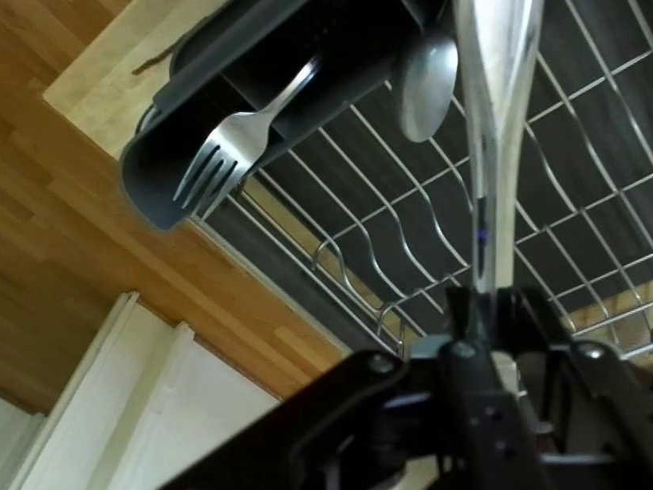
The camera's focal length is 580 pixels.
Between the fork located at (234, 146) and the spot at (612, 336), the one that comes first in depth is the fork located at (234, 146).
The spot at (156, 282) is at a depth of 2.0 meters.
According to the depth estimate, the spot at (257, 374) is 2.2 meters from the camera.
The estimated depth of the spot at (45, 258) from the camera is 2.0 meters.
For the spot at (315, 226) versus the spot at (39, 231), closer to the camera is the spot at (315, 226).
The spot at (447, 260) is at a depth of 0.5 meters.
